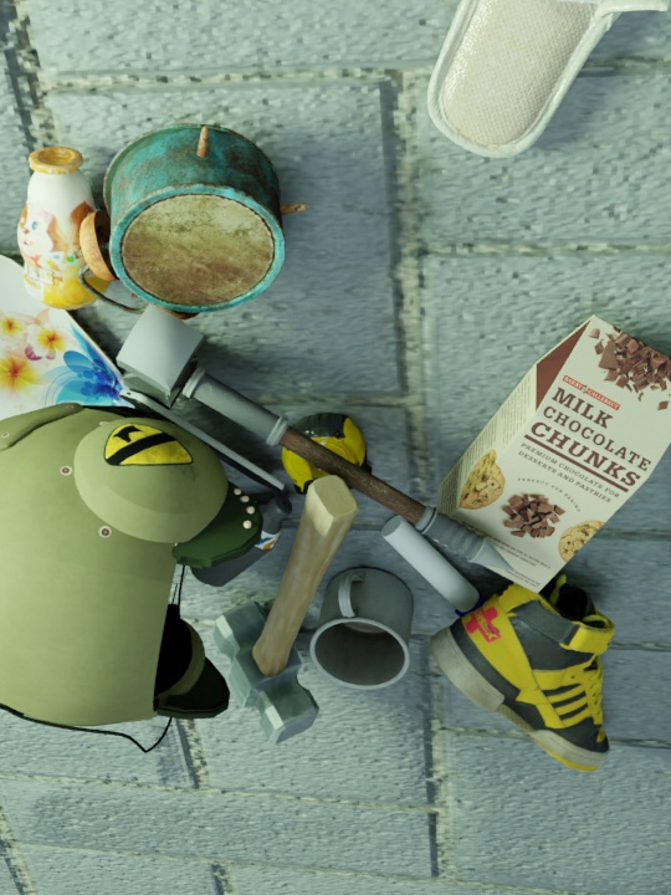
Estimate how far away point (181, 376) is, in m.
0.799
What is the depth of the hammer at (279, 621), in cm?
89.1
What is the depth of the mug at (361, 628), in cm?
96.9
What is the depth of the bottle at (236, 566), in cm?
95.4
